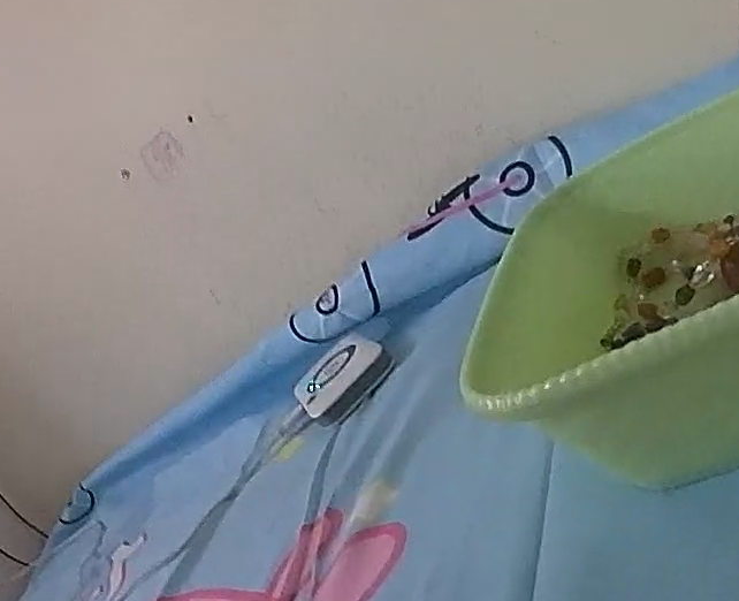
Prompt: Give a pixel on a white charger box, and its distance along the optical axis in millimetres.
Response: (340,378), 431 mm

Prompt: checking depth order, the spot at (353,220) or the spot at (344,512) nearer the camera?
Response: the spot at (344,512)

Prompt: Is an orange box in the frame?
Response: no

